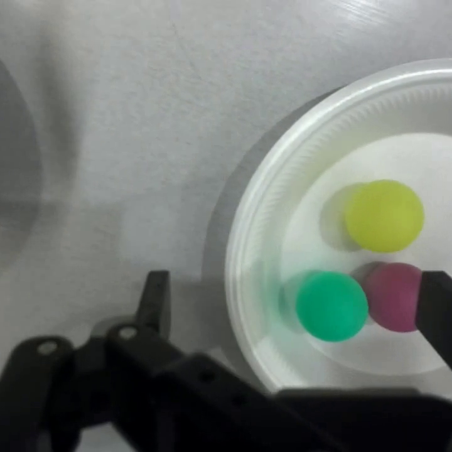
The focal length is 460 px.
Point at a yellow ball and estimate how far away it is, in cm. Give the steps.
Location: (383, 206)
Edges: (384, 180), (384, 252)
Apparent span = 252 - 180 = 72 px
Physical span ~ 3.9 cm
Distance = focal length * physical span / apparent span = 460 * 3.9 / 72 = 24.9 cm
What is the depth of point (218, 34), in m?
0.245
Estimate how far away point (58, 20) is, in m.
0.239
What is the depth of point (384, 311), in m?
0.255
